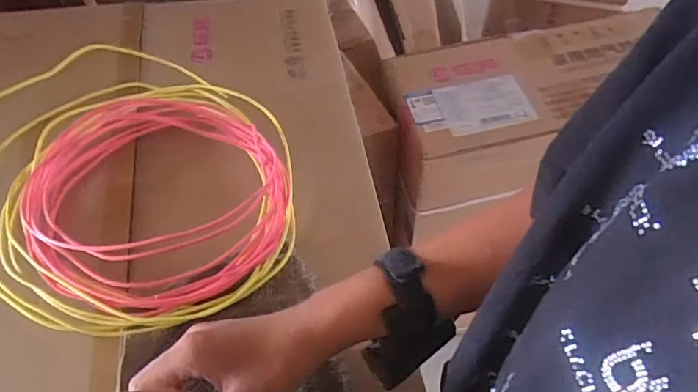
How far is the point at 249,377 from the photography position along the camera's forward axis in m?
0.325

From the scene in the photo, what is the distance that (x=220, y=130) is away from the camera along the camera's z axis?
0.544 meters

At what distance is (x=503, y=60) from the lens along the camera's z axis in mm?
861

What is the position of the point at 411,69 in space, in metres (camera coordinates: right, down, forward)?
(0.098, -0.202, 0.852)

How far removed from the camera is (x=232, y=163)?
0.539 m

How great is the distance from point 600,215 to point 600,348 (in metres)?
0.075

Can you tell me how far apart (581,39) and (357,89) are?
375mm

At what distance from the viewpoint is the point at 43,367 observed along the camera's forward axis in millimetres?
402

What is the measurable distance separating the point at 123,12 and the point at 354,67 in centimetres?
41.2

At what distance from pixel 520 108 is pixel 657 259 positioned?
0.653m

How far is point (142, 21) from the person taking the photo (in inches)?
25.53

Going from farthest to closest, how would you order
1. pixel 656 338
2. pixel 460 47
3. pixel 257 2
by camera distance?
pixel 460 47 → pixel 257 2 → pixel 656 338

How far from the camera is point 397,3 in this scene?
1.156 m

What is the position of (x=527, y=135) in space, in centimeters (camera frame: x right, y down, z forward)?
(25.6, -8.7, 77.9)

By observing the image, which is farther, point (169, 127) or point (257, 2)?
point (257, 2)

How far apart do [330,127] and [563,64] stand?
1.606 ft

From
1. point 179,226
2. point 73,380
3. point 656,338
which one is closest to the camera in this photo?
point 656,338

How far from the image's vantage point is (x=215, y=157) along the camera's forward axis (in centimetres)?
54.0

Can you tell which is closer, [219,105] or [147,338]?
[147,338]

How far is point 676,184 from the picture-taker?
187 millimetres

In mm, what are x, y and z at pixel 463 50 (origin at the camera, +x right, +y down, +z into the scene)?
(185, -236, 875)

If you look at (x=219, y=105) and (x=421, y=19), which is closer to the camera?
(x=219, y=105)

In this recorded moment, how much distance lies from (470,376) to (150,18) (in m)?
0.572
